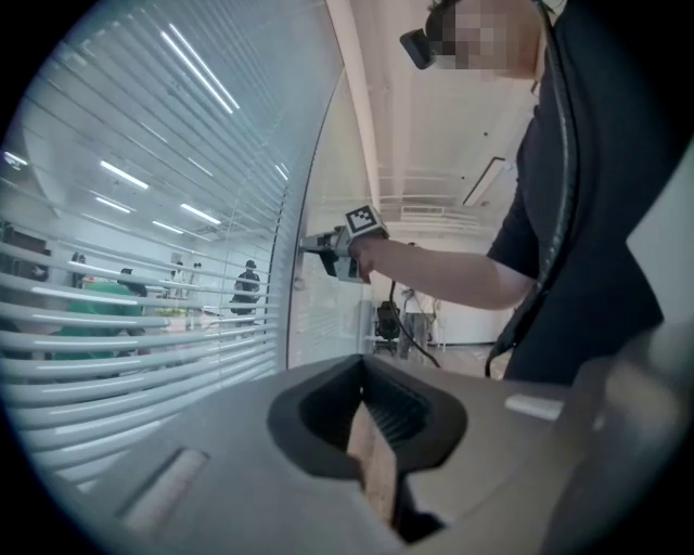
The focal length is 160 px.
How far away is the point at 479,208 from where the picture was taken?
103.18 inches

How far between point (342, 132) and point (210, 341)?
0.933 meters

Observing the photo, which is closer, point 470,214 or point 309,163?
point 309,163

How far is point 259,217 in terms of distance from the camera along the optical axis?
0.273 m

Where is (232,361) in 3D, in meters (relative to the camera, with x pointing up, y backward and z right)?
(-0.142, -0.217, -0.193)

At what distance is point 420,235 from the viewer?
3.523 m

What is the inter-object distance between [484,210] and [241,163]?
3.933 metres

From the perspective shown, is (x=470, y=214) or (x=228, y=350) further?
(x=470, y=214)

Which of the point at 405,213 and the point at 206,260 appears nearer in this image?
the point at 206,260

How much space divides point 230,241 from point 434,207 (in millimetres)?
3306

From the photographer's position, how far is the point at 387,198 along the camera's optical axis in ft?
10.559

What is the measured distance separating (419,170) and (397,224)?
1132mm

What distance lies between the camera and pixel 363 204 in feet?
4.496

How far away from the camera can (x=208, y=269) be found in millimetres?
189

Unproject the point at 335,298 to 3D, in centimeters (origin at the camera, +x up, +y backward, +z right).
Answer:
(-10.1, -70.2, -6.5)

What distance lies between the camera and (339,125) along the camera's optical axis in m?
0.603

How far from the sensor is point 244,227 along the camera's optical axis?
244 millimetres
